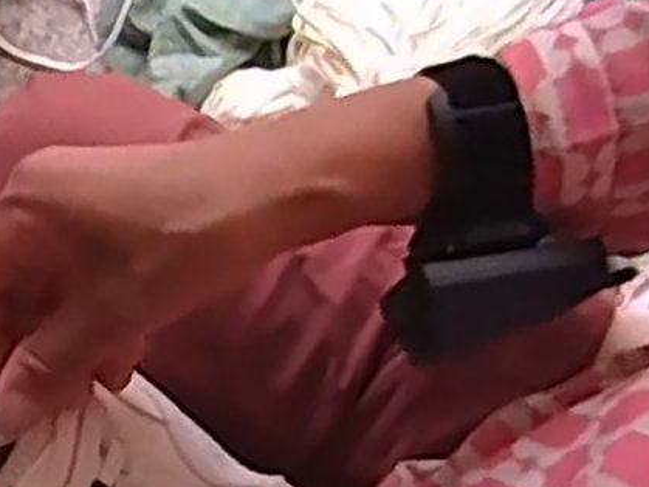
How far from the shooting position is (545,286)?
0.396m

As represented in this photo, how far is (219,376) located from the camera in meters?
0.476

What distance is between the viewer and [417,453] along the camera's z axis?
0.469 metres

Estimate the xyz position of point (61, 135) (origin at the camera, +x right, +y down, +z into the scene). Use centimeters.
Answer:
(-11.1, -4.6, 48.7)

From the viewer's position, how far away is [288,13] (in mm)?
922

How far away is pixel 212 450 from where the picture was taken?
47.3cm

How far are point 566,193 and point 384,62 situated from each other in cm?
48.1

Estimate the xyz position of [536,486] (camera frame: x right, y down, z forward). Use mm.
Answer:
(66, 77, 380)

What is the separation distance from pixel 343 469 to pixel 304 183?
15.9 centimetres

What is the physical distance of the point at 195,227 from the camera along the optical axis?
35.9 cm

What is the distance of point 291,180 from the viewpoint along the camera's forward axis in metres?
0.362

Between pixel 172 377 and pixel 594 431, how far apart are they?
183 mm

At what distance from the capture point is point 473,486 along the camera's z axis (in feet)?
1.302

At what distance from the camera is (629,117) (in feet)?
1.244

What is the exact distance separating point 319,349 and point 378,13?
0.466 meters

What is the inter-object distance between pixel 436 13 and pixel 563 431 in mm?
549

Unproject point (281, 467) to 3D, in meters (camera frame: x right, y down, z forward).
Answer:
(-0.018, 0.092, 0.482)
